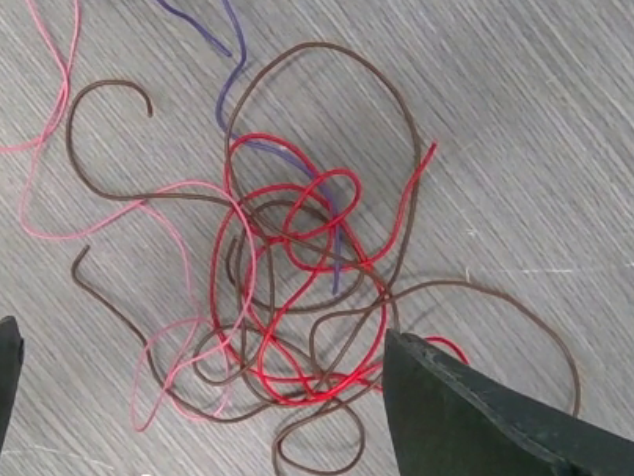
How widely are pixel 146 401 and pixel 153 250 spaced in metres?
0.069

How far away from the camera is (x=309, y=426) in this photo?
12.02 inches

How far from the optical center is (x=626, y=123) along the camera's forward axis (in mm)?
302

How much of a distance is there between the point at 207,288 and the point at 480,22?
157 millimetres

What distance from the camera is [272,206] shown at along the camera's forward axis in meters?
0.294

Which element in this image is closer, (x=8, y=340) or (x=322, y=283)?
(x=8, y=340)

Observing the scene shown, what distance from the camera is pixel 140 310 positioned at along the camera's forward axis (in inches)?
11.57

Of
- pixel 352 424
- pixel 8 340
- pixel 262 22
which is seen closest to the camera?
pixel 8 340

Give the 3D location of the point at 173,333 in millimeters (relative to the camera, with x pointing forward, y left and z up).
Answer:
(296, 64, -43)

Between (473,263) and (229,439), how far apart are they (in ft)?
0.434

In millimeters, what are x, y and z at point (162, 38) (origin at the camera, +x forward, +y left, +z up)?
(282, 65, 84)

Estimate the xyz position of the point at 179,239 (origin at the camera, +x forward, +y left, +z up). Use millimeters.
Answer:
(292, 60, -1)

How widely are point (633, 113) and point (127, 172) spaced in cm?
21.1

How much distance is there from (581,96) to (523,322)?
9.7cm

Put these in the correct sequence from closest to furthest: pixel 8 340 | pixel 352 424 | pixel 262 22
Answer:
pixel 8 340 → pixel 262 22 → pixel 352 424

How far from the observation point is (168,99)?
0.285 meters

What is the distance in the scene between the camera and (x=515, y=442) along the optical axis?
0.090 m

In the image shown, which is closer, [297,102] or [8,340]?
[8,340]

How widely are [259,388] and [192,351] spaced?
0.035m

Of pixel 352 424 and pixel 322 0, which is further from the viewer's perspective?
pixel 352 424

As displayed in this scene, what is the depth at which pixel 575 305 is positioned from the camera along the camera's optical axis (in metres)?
0.308

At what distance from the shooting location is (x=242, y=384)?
0.987 feet

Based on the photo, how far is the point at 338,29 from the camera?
288mm
